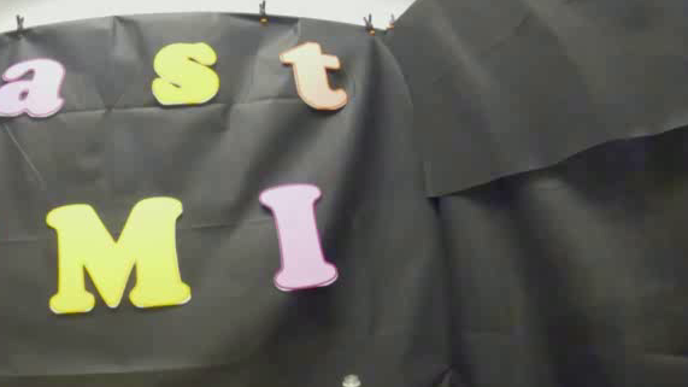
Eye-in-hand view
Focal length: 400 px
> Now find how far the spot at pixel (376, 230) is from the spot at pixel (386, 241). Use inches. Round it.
approximately 2 in
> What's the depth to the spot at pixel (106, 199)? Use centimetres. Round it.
approximately 88 cm
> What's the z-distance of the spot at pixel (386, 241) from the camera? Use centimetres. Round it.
approximately 113 cm
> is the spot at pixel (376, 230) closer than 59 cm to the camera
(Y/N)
N
